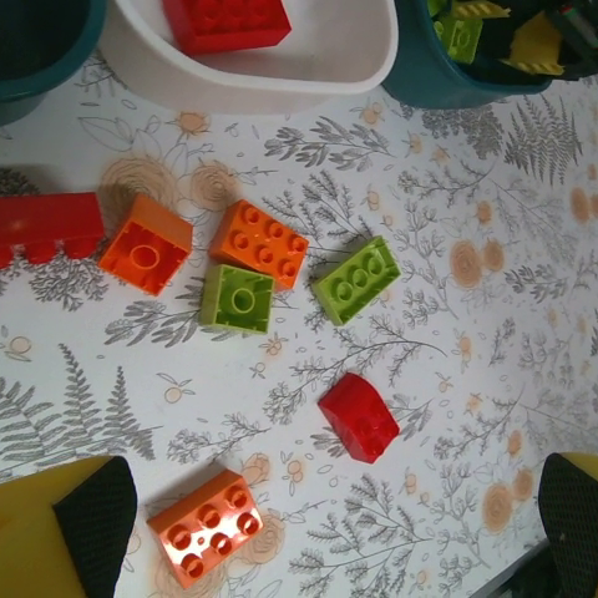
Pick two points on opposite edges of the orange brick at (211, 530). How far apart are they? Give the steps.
Real size ≈ 3.5 cm
Edge pixels: (188, 495), (228, 555)
Size in pixels = √((228 − 188)² + (555 − 495)²) = 72 px
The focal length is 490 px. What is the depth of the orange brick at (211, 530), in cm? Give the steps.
Depth = focal length × real size ÷ size in pixels = 490 × 3.5 ÷ 72 = 23.8 cm
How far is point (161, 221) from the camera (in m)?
0.230
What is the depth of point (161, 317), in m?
0.250
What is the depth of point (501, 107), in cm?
45.1
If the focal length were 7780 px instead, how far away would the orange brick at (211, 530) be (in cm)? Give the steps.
Depth = focal length × real size ÷ size in pixels = 7780 × 3.5 ÷ 72 = 378.2 cm
